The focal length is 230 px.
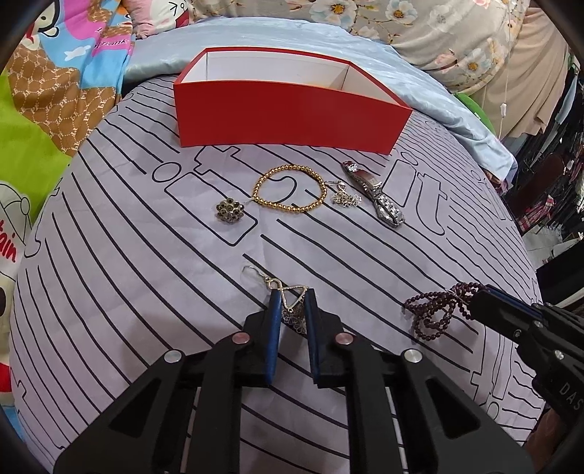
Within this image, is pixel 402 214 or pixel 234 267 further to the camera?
pixel 402 214

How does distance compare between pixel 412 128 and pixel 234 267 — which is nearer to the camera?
pixel 234 267

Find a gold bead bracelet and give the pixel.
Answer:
[290, 191]

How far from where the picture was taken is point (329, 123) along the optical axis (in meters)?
0.188

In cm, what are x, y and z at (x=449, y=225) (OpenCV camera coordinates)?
(16.7, -1.2, 19.5)

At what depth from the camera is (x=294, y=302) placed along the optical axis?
5.07 inches

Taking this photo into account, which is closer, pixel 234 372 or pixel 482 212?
pixel 234 372

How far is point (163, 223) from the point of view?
5.43 inches

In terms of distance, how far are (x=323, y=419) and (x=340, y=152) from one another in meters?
0.226

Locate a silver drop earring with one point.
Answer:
(290, 306)

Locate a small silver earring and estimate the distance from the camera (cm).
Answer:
(345,197), 18.1 cm

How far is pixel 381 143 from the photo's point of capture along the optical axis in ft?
0.711

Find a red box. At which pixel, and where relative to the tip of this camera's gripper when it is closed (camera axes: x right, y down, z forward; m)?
[285, 113], offset (-0.006, -0.141, 0.042)

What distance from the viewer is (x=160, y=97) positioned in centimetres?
22.9

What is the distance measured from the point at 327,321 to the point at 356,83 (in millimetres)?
330

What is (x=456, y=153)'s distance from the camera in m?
0.304

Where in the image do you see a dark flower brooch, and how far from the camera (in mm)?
(229, 211), 143 mm

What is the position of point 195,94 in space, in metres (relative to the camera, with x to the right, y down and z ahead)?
(-0.076, -0.112, 0.139)

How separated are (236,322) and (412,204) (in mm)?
189

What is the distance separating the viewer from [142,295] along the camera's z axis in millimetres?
111

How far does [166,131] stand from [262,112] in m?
0.108

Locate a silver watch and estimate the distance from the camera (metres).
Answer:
[374,195], 0.183 metres

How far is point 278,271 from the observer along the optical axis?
0.138 meters
